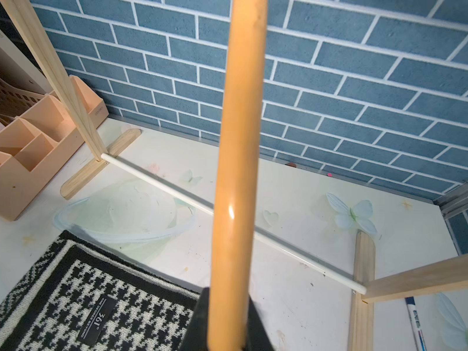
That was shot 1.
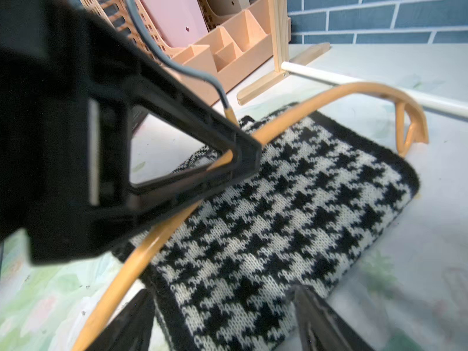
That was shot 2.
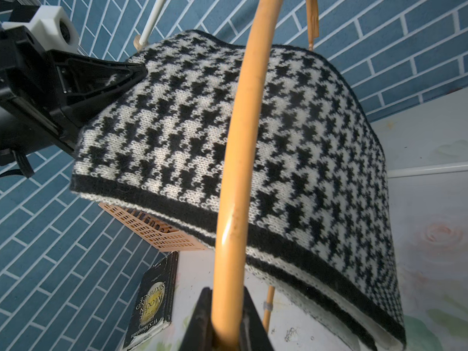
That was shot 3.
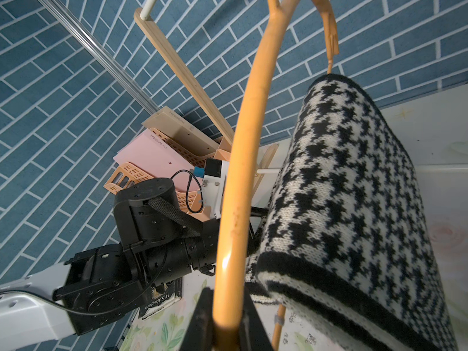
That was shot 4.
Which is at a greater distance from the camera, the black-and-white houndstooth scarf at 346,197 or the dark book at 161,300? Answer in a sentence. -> Comparing the dark book at 161,300 and the black-and-white houndstooth scarf at 346,197, the more distant object is the dark book.
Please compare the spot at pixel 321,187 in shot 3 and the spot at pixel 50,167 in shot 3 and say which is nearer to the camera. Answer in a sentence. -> Looking at the spot at pixel 321,187 in shot 3 and the spot at pixel 50,167 in shot 3, what sits nearer the lens is the spot at pixel 321,187 in shot 3.
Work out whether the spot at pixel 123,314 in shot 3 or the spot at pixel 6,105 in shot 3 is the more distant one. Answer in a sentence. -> In terms of distance to the camera, between the spot at pixel 123,314 in shot 3 and the spot at pixel 6,105 in shot 3 the larger belongs to the spot at pixel 123,314 in shot 3.
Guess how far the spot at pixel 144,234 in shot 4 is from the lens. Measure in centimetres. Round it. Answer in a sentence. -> The distance between the lens and the spot at pixel 144,234 in shot 4 is 20cm.
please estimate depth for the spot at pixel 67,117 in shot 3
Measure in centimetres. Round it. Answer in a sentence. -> From the lens, the spot at pixel 67,117 in shot 3 is about 15cm away.
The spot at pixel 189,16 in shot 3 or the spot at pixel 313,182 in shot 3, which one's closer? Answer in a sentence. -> When the spot at pixel 313,182 in shot 3 and the spot at pixel 189,16 in shot 3 are compared by distance to the camera, the closer is the spot at pixel 313,182 in shot 3.
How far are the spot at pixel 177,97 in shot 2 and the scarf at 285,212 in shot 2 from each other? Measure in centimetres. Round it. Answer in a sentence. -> The Euclidean distance from the spot at pixel 177,97 in shot 2 to the scarf at 285,212 in shot 2 measures 15cm.
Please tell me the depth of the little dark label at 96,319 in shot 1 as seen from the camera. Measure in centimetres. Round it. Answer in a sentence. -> The depth of the little dark label at 96,319 in shot 1 is 27cm.
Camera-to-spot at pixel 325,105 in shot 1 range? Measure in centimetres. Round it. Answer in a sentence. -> Looking through the camera, the spot at pixel 325,105 in shot 1 is about 42cm away.
